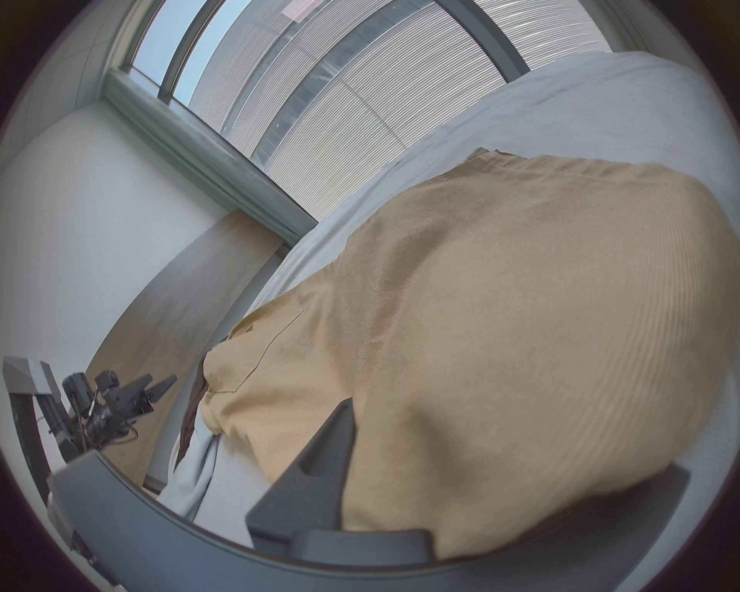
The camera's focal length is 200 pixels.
(1) Distance of the spot at pixel 431,243 from the lens in millimeters? A rough figure will do.
Solution: 115mm
(2) Distance of the spot at pixel 437,265 from the lens in millimeters? A rough figure will do.
Solution: 106mm
(3) Distance of the spot at pixel 436,259 from the lens in millimeters? A rough figure will do.
Solution: 108mm
(4) Distance of the spot at pixel 350,317 from the lens in millimeters? A rough figure will do.
Solution: 125mm
(5) Distance of the spot at pixel 277,186 from the lens in millimeters? A rough figure will do.
Solution: 1092mm
(6) Distance of the spot at pixel 337,373 from the lens in millimeters? A rough figure will do.
Solution: 111mm
(7) Looking at this photo, what's the depth of the spot at pixel 265,250 in millimeters? A rough figure will do.
Solution: 1130mm
